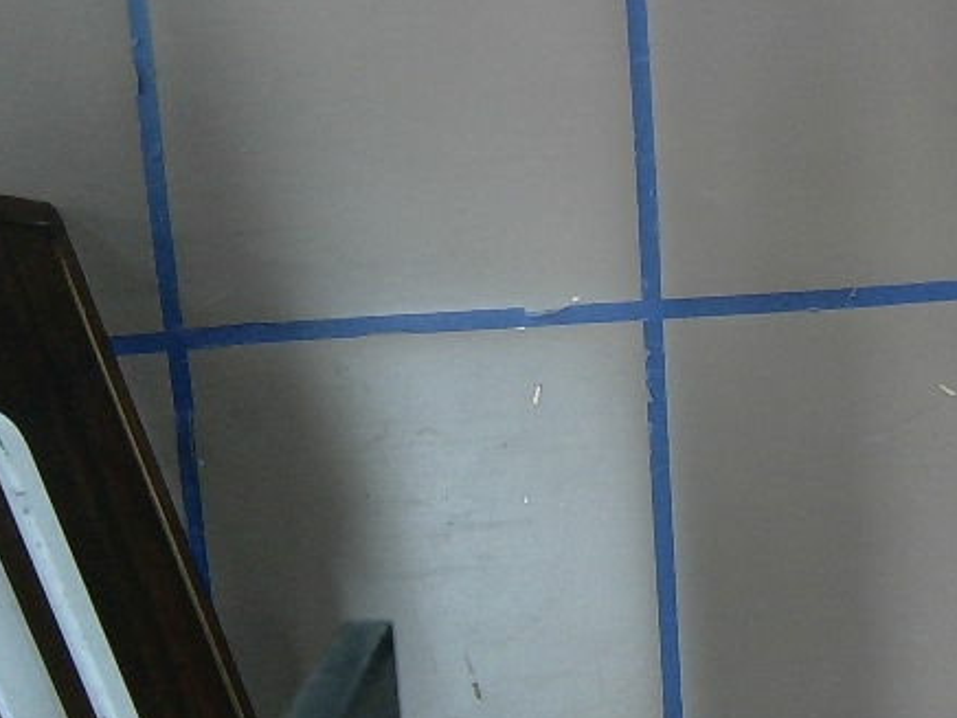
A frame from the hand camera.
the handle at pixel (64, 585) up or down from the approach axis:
Down.
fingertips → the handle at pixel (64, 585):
0.29 m.
